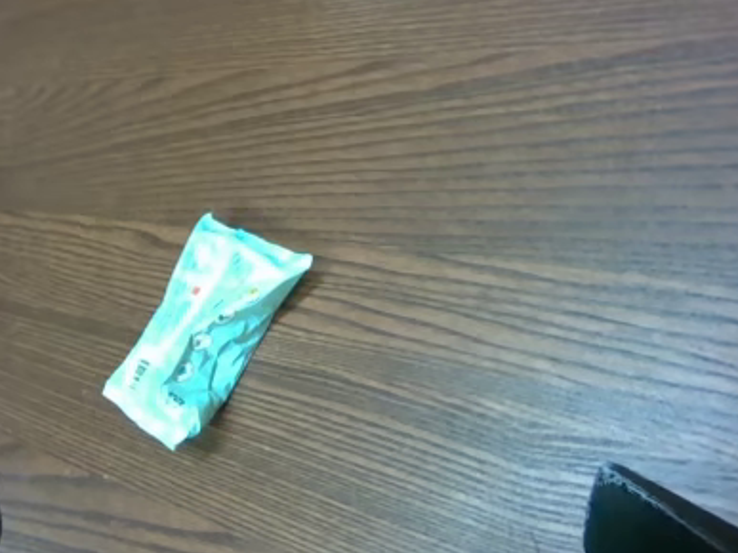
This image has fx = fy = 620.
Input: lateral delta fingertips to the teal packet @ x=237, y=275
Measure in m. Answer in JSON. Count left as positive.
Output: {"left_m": 0.029}
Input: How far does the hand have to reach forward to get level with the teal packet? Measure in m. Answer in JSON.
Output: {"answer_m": 0.230}
